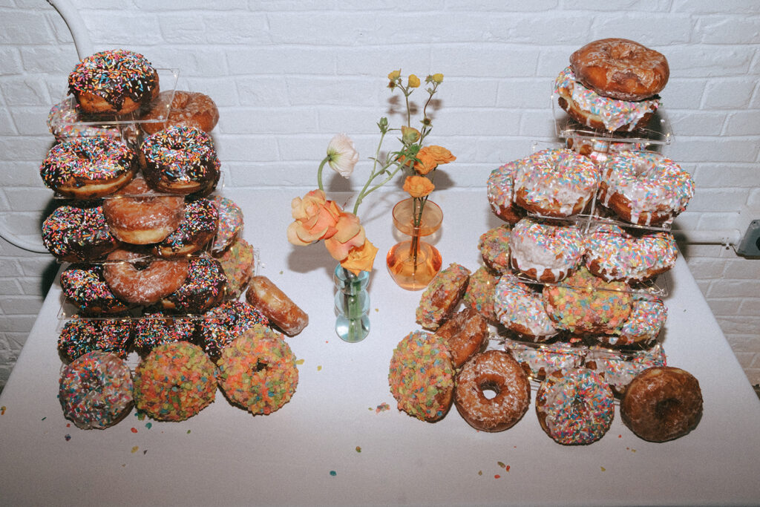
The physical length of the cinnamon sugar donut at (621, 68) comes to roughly 4.1 inches.
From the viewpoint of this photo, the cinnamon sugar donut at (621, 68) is 31.2 inches away.
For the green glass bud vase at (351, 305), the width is 1.6 inches.
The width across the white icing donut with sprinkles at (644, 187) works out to 3.8 inches.
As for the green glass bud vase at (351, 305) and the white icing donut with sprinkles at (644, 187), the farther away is the green glass bud vase.
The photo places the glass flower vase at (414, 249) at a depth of 39.8 inches.
